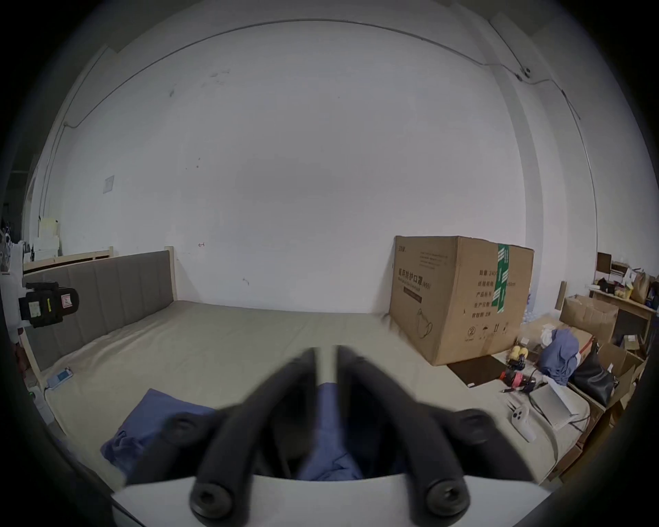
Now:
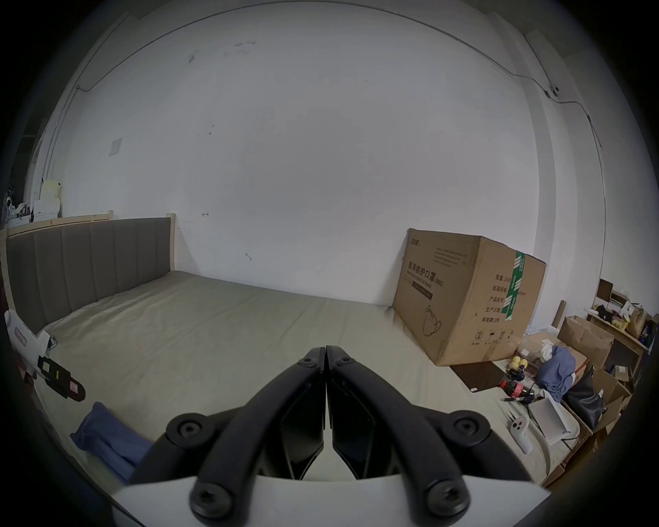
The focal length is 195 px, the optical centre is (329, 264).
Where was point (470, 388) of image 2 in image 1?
[467, 384]
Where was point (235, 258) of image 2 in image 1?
[234, 284]
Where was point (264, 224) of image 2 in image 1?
[258, 249]
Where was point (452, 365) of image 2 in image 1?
[449, 364]
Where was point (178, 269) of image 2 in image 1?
[181, 299]
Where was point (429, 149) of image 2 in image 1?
[406, 156]
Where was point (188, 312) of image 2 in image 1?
[194, 338]
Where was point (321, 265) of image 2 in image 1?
[315, 281]
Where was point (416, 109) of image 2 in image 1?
[389, 119]
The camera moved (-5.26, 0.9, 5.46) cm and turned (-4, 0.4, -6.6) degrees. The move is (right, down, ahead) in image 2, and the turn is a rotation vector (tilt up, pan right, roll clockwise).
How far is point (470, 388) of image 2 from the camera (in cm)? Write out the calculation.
Match in image 1: (467, 384)
Lens distortion: too large to triangulate
Depth ≈ 46.2 cm
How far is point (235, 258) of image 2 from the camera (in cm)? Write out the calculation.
Match in image 1: (234, 284)
Lens distortion: too large to triangulate
Depth ≈ 111.0 cm
